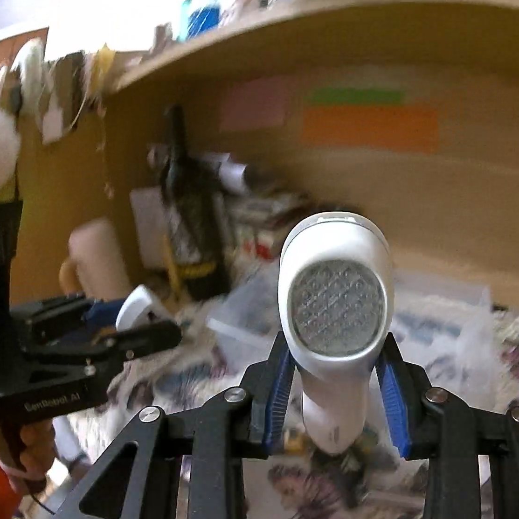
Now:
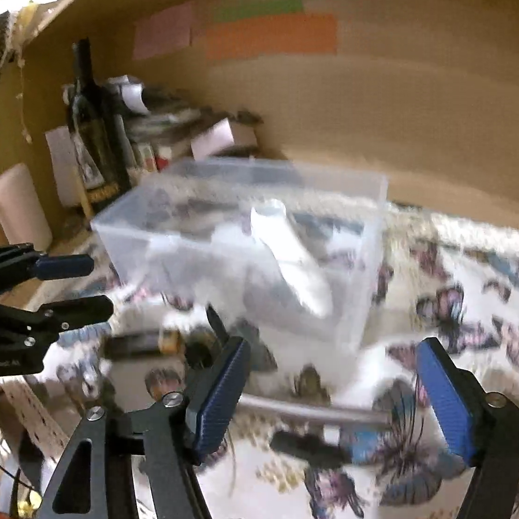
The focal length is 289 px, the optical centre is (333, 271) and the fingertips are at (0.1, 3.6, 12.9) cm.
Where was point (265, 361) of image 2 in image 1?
[386, 462]
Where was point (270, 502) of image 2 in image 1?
out of view
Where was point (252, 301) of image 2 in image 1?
[371, 405]
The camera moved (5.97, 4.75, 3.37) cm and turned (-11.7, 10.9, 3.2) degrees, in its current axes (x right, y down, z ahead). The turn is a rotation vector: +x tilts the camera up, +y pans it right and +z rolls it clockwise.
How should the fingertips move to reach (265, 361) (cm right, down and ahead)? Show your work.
In image 1: (386, 462)
Lens distortion: too large to triangulate
Depth ≈ 19.7 cm
Right of the camera ≈ -4.9 cm
Down from the camera ≈ 6.5 cm
From the fingertips = (right, down, depth) − fingertips = (-4.9, 6.5, 19.7) − (0.1, 3.6, 12.9) = (-5.0, 2.9, 6.8) cm
Would closing now pinch that exact spot? no
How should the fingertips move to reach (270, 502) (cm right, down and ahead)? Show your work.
In image 1: out of view, so can't triangulate
Depth ≈ 12.3 cm
Right of the camera ≈ -3.6 cm
Down from the camera ≈ 13.3 cm
From the fingertips = (right, down, depth) − fingertips = (-3.6, 13.3, 12.3) − (0.1, 3.6, 12.9) = (-3.7, 9.7, -0.6) cm
Would closing now pinch that exact spot? no
